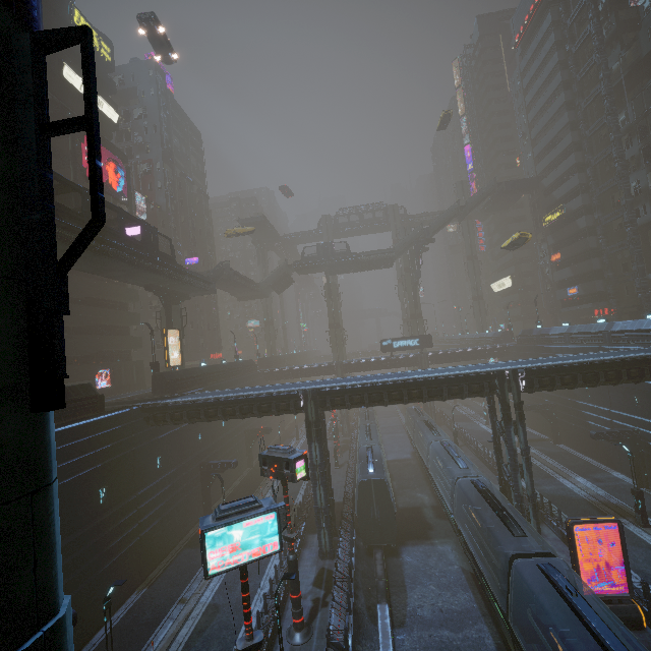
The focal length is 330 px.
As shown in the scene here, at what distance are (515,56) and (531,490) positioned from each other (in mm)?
84178

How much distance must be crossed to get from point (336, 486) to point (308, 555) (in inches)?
444

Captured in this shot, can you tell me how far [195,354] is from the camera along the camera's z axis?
55562 millimetres

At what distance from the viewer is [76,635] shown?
17.5 metres

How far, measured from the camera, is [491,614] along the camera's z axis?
18156 mm

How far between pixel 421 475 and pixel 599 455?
1786 cm

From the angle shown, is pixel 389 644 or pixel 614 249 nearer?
pixel 389 644

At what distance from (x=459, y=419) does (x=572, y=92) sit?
167 ft

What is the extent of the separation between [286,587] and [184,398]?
46.1 feet

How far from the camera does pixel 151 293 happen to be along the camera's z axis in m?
48.4

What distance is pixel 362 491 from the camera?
24016mm

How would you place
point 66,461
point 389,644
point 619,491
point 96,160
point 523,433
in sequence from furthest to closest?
point 619,491 > point 523,433 > point 66,461 > point 389,644 > point 96,160

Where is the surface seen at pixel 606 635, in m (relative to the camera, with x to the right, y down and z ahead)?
(8.44, 9.29, 9.77)

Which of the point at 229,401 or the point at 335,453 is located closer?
the point at 229,401

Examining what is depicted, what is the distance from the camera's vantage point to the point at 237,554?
1077cm

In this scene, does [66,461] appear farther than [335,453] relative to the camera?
No

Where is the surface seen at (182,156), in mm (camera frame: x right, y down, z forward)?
(-25973, -30780, 59156)

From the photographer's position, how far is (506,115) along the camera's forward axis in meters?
71.8

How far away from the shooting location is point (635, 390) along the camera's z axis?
1094 inches

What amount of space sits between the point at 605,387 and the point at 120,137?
233 feet

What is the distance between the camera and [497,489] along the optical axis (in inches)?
1179

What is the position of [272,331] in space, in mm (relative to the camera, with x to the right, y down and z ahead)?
(-12366, 1296, 75375)

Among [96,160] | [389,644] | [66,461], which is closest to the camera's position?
[96,160]
